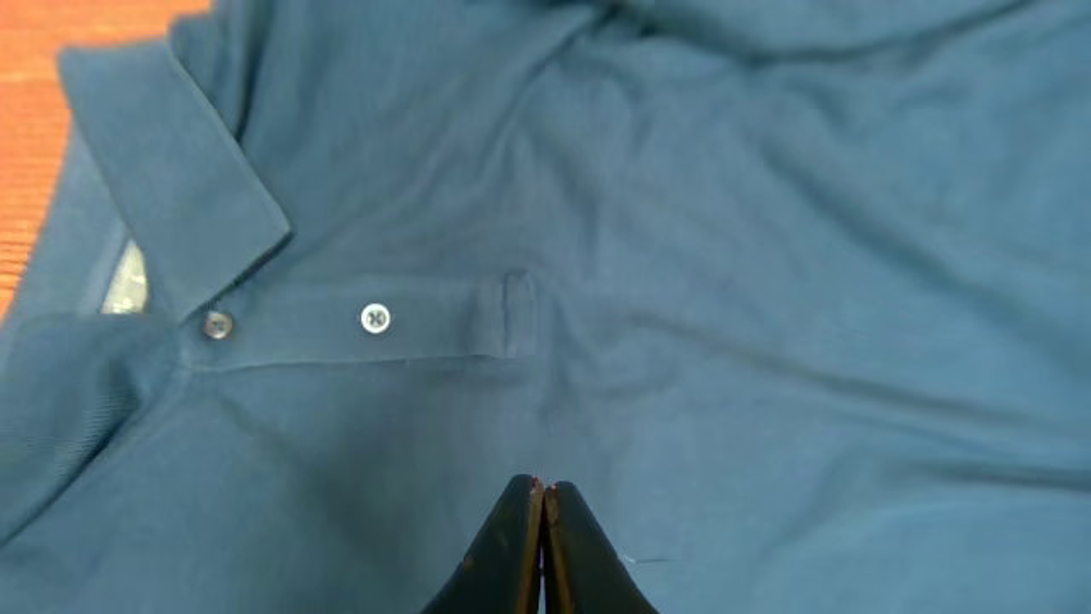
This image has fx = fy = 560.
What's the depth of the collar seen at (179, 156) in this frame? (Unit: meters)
0.232 meters
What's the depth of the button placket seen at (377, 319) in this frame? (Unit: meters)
0.235 meters
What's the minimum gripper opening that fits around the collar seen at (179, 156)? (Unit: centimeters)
5.4 centimeters
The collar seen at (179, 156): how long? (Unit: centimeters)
11.8 centimeters
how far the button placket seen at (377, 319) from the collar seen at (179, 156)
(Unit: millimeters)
109 millimeters
